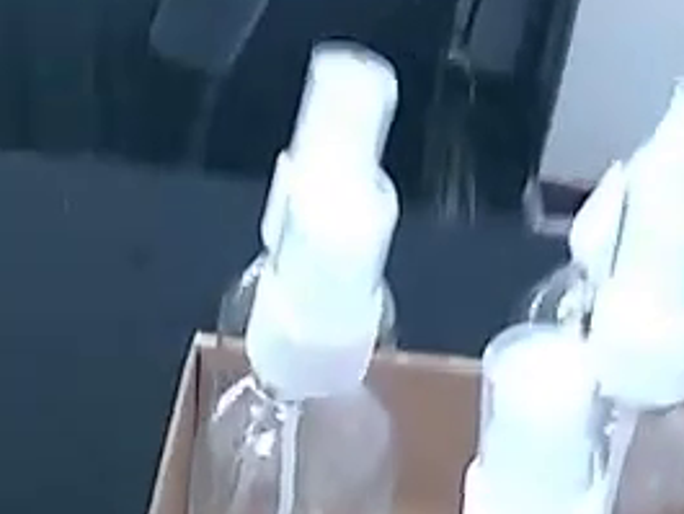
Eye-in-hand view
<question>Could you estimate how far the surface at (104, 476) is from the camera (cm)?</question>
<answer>32.7 cm</answer>
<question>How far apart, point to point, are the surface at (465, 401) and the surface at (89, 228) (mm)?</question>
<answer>156 mm</answer>
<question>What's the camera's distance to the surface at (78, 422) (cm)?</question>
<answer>34.3 cm</answer>
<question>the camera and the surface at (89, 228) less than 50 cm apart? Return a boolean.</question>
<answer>true</answer>
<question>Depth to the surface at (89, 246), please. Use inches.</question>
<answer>16.2 in</answer>
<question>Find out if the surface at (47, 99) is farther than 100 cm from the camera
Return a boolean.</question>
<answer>false</answer>
